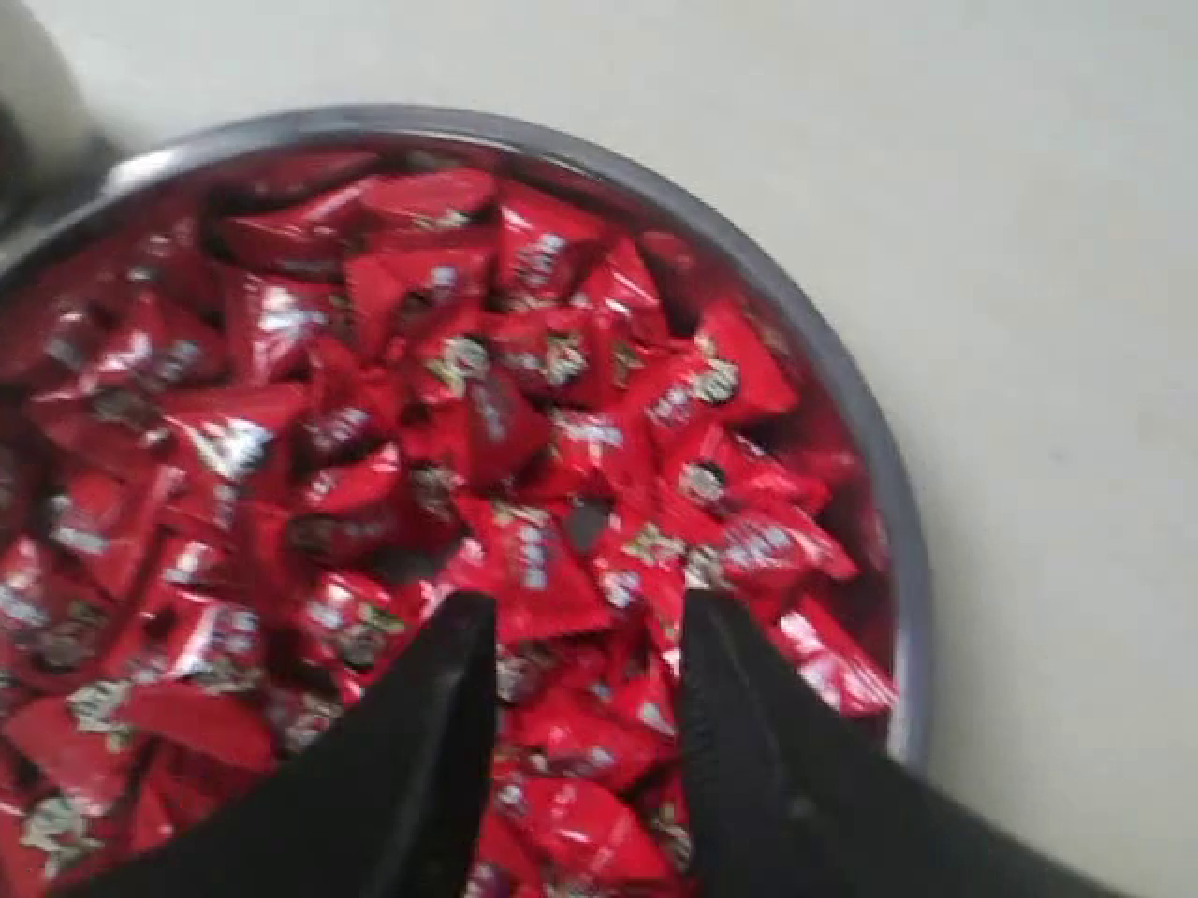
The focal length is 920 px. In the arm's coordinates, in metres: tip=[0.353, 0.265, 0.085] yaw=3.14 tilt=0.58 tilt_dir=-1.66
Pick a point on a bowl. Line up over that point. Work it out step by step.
Bowl: pixel (568, 167)
Where the gripper would land: (564, 641)
Error right in the picture ≈ -0.002 m
Error up in the picture ≈ 0.108 m
Picture right, in the arm's axes = (cos(yaw), sin(yaw)) = (cos(3.14), sin(3.14)) = (-1.000, 0.002)
Picture up, in the arm's axes = (-sin(yaw), cos(yaw)) = (-0.002, -1.000)
Move = error right × picture right + error up × picture up = -0.002 × (-1.000, 0.002) + 0.108 × (-0.002, -1.000) = (0.002, -0.108) m
New position = tip + move = (0.353, 0.265) + (0.002, -0.108) = (0.355, 0.157) m
Distance to move = √(0.002² + (-0.108)²) = 0.108 m
Lined up to begin with (within 0.02 m)? 0.108 ≥ 0.02, so no
